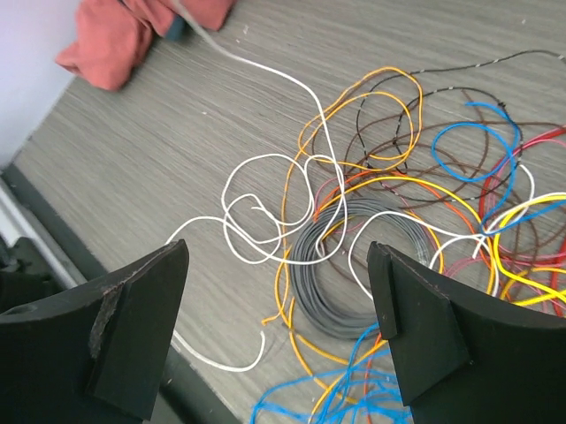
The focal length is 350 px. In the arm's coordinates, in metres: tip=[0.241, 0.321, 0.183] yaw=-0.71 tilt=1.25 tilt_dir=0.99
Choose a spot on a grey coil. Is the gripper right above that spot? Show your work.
Grey coil: pixel (342, 324)
Going straight down, the gripper lands at: (351, 295)
Offset right in the image ~ -0.008 m
Offset up in the image ~ -0.024 m
Image right, in the arm's axes = (cos(yaw), sin(yaw)) = (cos(-0.71), sin(-0.71)) = (0.758, -0.652)
Image up, in the arm's axes = (-sin(yaw), cos(yaw)) = (0.652, 0.758)
Move = offset right * image right + offset up * image up = -0.008 * (0.758, -0.652) + (-0.024) * (0.652, 0.758) = (-0.022, -0.013) m
Goal = tip + move = (0.241, 0.321) + (-0.022, -0.013) = (0.219, 0.308) m
Length of the move = sqrt((-0.022)**2 + (-0.013)**2) = 0.026 m
Lined up (within 0.02 m)? 0.026 >= 0.02, so no
